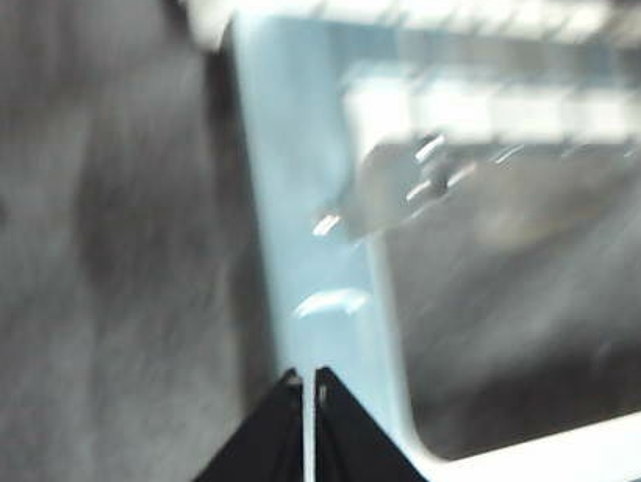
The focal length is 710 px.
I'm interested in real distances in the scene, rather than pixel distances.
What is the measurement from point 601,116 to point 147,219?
0.662 feet

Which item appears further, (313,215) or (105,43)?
(105,43)

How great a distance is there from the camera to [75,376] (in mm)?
187

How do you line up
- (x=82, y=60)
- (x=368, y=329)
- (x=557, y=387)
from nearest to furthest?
(x=368, y=329), (x=82, y=60), (x=557, y=387)

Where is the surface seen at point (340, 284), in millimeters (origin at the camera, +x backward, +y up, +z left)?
(-179, -11, -5)

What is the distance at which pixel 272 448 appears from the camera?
9.1 centimetres

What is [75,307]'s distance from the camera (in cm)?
19.1

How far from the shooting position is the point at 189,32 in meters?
0.22

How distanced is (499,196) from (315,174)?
4.29 inches

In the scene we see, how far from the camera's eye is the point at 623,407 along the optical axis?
275mm

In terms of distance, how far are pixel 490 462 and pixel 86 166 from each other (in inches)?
5.42

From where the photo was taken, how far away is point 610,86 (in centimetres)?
31.0

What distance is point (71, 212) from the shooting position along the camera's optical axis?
195mm

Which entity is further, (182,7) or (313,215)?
(182,7)

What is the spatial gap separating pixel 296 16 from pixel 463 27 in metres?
0.09

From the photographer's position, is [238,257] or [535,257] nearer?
[238,257]

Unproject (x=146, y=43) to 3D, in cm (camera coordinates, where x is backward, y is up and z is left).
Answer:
(-21.5, 6.1, 5.3)

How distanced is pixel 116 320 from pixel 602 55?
23.4cm

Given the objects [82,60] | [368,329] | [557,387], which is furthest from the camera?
[557,387]

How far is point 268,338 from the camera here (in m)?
0.21

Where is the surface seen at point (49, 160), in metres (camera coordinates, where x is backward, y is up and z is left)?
(-0.195, 0.022, 0.075)

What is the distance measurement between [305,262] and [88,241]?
6.4 cm

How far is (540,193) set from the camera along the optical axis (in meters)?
0.28
